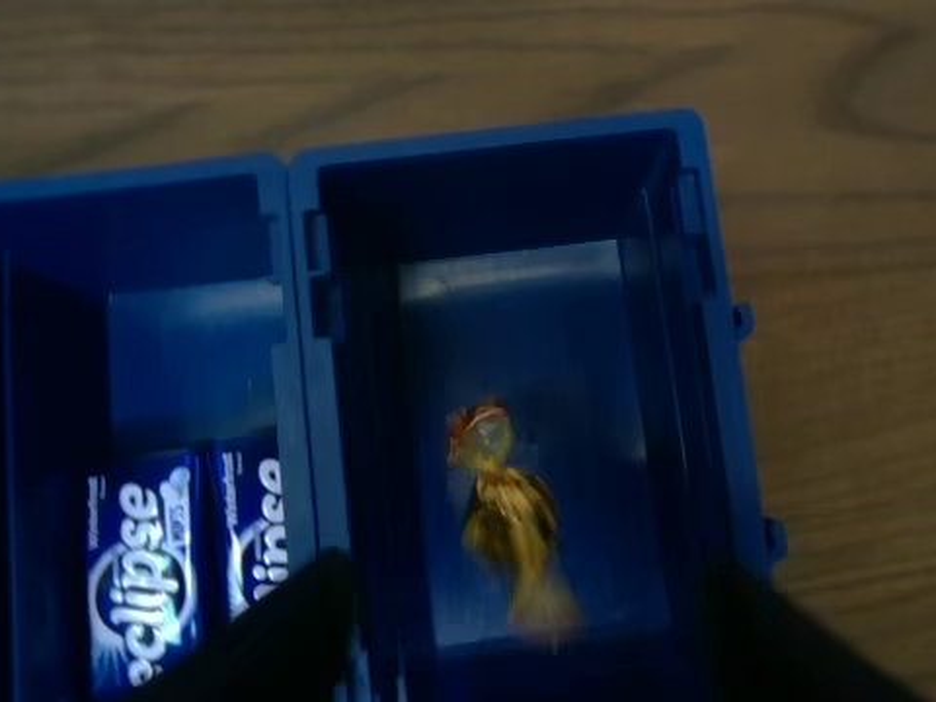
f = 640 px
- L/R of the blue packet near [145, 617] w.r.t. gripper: left
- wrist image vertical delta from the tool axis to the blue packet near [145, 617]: down: 8.3 cm
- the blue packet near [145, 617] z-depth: 18.8 cm
